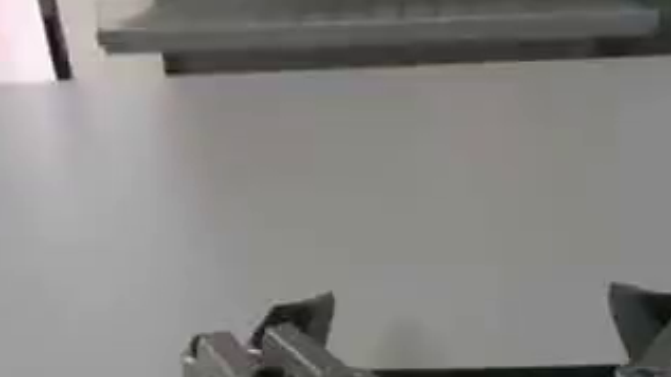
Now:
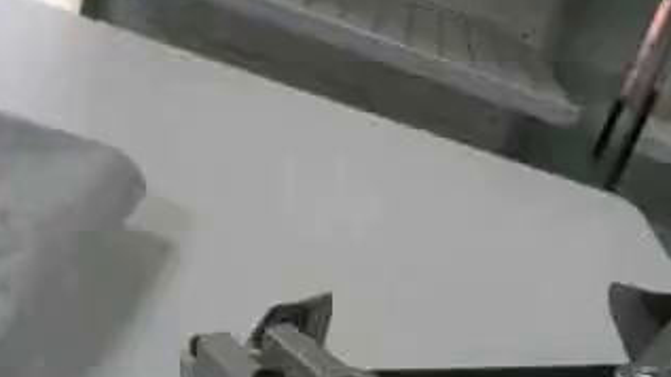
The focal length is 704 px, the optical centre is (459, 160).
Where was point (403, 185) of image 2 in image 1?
[532, 105]
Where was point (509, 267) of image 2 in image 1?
[665, 136]
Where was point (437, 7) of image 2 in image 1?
out of view
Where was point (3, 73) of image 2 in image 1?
[151, 133]
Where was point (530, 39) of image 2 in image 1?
out of view
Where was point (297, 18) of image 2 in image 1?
[363, 30]
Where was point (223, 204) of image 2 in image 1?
[383, 166]
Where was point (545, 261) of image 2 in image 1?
out of view
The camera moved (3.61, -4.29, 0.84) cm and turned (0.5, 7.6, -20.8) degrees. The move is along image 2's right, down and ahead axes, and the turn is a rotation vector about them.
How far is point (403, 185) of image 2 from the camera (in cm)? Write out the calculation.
In image 1: (532, 105)
Lens distortion: small
With the camera's turn undone = (532, 105) rotated by (-0.5, -7.6, 20.8) degrees = (454, 124)
Parallax in y = 124 - 185 = -61 px
Pixels from centre = 124 - 160 = -36 px
Depth = (focal length * move down - pixels from centre * move ahead) / parallax = (704 * (-4.29) - (-36) * 0.84) / (-61) = (-3020.16 - (-30.24)) / (-61) = -2989.92 / (-61) = 49.0 cm
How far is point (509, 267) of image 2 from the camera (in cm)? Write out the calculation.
In image 1: (665, 136)
Lens distortion: small
With the camera's turn undone = (665, 136) rotated by (-0.5, -7.6, 20.8) degrees = (563, 199)
Parallax in y = 199 - 267 = -68 px
Pixels from centre = 199 - 160 = 39 px
Depth = (focal length * move down - pixels from centre * move ahead) / parallax = (704 * (-4.29) - 39 * 0.84) / (-68) = (-3020.16 - 32.76) / (-68) = -3052.92 / (-68) = 44.9 cm
